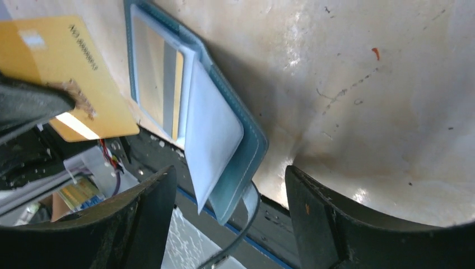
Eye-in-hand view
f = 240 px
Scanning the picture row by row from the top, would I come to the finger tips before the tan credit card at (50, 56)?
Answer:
no
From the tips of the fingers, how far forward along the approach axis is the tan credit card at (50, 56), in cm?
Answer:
3.3 centimeters
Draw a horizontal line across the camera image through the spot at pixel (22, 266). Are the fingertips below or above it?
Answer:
above
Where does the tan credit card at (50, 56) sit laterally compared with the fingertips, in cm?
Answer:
left 9.4 centimeters
